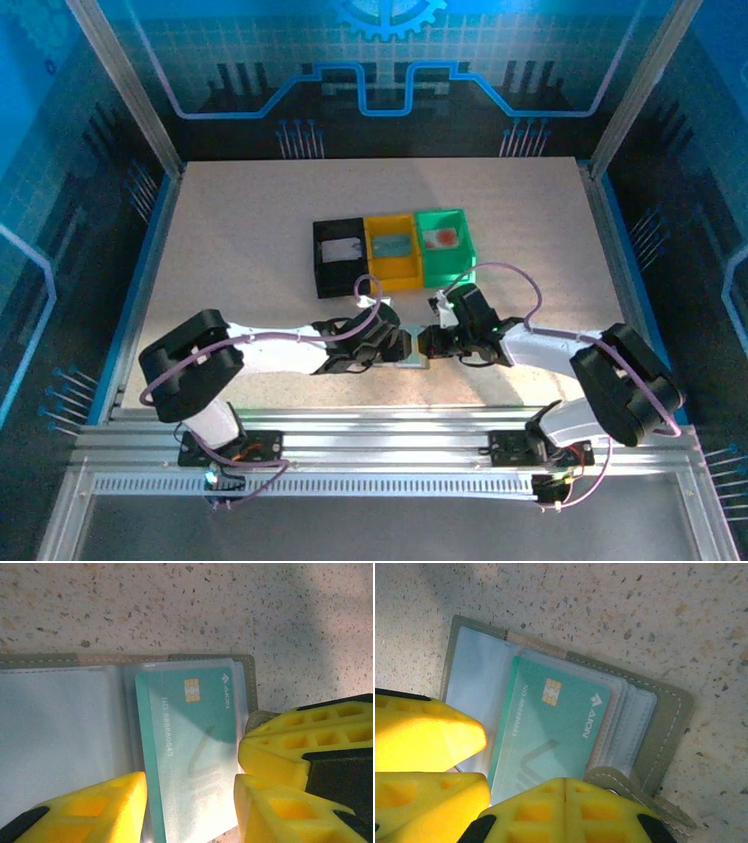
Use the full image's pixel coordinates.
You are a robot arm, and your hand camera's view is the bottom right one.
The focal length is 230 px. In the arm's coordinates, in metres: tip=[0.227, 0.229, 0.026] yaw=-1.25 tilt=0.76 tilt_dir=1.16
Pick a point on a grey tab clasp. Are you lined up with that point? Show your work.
Grey tab clasp: at (660, 808)
Spot straight below the gripper: (587, 779)
Offset right in the picture: about 0.036 m
Offset up in the picture: about 0.000 m
Picture right, in the arm's axes = (cos(yaw), sin(yaw)) = (cos(-1.25), sin(-1.25)) = (0.315, -0.949)
Picture up, in the arm's axes = (-sin(yaw), cos(yaw)) = (0.949, 0.315)
Move = offset right * picture right + offset up * picture up = 0.036 * (0.315, -0.949) + 0.000 * (0.949, 0.315) = (0.011, -0.034) m
Target = tip + move = (0.227, 0.229) + (0.011, -0.034) = (0.238, 0.195) m
Distance to move = sqrt(0.011^2 + (-0.034)^2) = 0.036 m
Lined up (within 0.02 m)? 0.036 >= 0.02, so no
